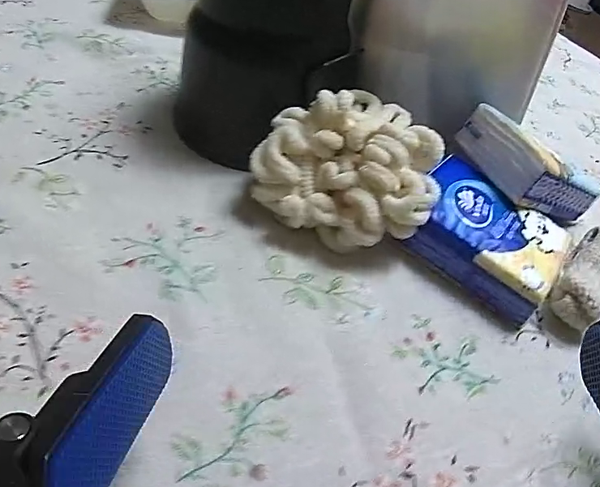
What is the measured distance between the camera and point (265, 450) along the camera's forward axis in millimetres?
150

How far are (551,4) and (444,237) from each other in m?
0.124

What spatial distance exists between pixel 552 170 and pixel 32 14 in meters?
0.348

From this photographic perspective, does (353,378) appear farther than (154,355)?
Yes

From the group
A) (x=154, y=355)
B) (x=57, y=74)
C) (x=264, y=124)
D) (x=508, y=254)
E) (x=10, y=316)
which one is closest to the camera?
(x=154, y=355)

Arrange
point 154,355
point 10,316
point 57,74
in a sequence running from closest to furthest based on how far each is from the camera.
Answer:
point 154,355 < point 10,316 < point 57,74

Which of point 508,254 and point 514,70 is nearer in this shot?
point 508,254

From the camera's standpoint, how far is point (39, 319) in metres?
0.164

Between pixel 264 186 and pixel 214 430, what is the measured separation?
0.319 ft

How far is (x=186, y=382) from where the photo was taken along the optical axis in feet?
0.528

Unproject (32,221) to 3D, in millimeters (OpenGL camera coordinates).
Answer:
(-113, 6, -190)

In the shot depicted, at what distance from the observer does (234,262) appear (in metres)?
0.197

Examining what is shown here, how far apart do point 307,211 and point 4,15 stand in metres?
0.283

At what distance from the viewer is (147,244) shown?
0.195m

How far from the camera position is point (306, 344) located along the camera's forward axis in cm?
17.8

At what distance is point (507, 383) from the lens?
7.00 inches

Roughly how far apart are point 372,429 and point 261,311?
59 mm

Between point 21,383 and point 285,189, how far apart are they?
12.5 cm

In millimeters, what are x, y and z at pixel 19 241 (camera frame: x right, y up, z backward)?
(-115, -2, -183)

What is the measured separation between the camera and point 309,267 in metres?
0.202

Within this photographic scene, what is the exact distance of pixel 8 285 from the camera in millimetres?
169

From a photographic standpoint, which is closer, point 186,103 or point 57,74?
point 186,103

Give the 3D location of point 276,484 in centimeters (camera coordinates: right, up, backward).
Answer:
(-0.9, -7.5, -14.3)
